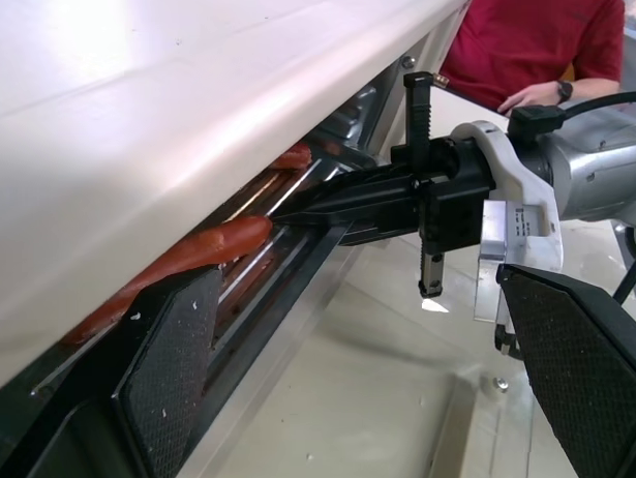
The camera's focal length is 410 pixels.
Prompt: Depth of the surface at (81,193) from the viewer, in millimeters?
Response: I'd estimate 52 millimeters.

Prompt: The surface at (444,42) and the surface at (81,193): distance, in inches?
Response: 8.8 inches or so.

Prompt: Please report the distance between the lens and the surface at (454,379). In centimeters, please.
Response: Around 26.5 centimeters.

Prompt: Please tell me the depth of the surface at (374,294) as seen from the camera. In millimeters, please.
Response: That's 295 millimeters.

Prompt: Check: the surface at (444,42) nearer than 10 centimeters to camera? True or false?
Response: False

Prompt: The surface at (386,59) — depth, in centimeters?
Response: Roughly 13.0 centimeters from the viewpoint.

